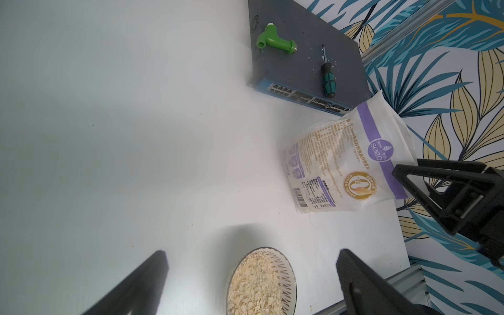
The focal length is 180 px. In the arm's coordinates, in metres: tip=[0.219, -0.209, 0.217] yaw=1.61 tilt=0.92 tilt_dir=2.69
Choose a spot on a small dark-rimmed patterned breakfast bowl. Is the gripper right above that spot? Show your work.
Small dark-rimmed patterned breakfast bowl: at (285, 275)
Going straight down, the gripper lands at: (179, 232)
Gap right in the image ~ 0.155 m
Gap up in the image ~ -0.062 m
Image right, in the arm's axes = (cos(yaw), sin(yaw)) = (cos(1.61), sin(1.61)) = (-0.039, 0.999)
Image up, in the arm's axes = (-sin(yaw), cos(yaw)) = (-0.999, -0.039)
Move = gap right * image right + gap up * image up = 0.155 * (-0.039, 0.999) + (-0.062) * (-0.999, -0.039) = (0.056, 0.157) m
Goal = tip + move = (0.219, -0.209) + (0.056, 0.157) = (0.275, -0.052) m
Length of the move = sqrt(0.056**2 + 0.157**2) = 0.167 m
Lined up (within 0.02 m)? 0.167 >= 0.02, so no
